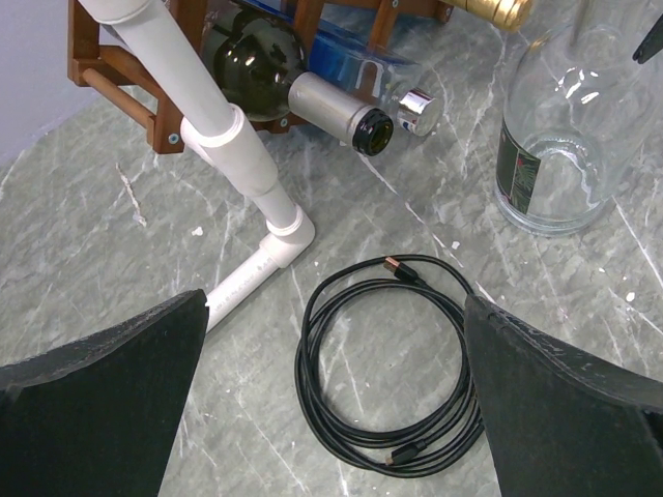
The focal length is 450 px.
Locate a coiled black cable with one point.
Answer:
[384, 362]

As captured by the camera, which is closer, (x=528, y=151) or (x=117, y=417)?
(x=117, y=417)

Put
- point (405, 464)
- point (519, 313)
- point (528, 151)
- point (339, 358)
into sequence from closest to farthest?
1. point (528, 151)
2. point (405, 464)
3. point (519, 313)
4. point (339, 358)

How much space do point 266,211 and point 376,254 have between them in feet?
0.362

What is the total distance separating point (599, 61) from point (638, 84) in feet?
0.091

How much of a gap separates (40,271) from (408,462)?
43.6 cm

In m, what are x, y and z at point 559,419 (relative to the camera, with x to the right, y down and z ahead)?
(0.042, 0.031, 0.079)

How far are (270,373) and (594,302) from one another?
27.4 cm

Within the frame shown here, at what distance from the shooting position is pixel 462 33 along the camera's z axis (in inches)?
18.86

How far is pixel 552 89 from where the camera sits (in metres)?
0.258

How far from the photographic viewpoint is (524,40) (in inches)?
17.91

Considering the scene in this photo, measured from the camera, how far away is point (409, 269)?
38.0 cm

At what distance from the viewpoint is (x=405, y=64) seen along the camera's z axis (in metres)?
0.372

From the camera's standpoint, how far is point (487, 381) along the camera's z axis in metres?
0.121

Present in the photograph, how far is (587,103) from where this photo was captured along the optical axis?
0.821 feet

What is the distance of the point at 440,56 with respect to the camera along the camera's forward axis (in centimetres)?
47.5

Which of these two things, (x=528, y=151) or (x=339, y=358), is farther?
(x=339, y=358)

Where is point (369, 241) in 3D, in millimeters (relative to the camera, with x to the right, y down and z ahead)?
(36, -6, 415)
